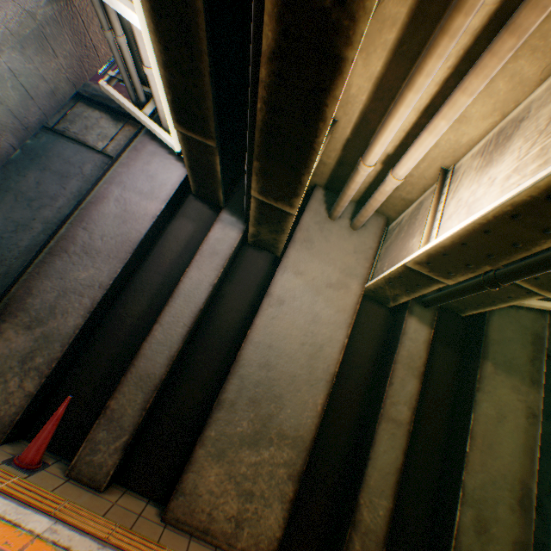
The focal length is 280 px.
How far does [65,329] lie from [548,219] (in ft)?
18.9

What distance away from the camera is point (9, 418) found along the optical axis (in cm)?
362

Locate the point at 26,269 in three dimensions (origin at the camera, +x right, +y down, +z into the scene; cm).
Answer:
(-427, -11, 472)

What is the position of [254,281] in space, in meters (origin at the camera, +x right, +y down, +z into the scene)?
(-0.38, 0.12, 5.02)

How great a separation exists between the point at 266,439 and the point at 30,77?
21.9 feet

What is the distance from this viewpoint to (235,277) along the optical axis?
500 centimetres

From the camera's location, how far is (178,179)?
506 centimetres

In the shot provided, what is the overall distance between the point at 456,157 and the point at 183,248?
450 centimetres

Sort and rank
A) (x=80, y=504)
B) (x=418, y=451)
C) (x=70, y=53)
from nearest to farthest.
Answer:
(x=80, y=504), (x=418, y=451), (x=70, y=53)

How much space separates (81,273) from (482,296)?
6.43 metres

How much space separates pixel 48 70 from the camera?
4.57 metres

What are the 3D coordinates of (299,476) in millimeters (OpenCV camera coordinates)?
(331, 2810, 3852)

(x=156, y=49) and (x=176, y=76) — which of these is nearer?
(x=156, y=49)

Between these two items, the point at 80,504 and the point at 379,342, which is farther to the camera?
the point at 379,342

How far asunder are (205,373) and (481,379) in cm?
459

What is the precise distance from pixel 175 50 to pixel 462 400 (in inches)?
252

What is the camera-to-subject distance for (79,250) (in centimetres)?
443

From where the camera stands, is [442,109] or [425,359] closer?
[442,109]

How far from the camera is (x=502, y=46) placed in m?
2.24

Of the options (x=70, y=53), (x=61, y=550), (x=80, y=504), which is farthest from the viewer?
(x=70, y=53)

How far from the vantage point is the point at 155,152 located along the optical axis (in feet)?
17.0

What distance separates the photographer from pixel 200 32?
257cm

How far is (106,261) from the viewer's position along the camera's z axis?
4426 millimetres
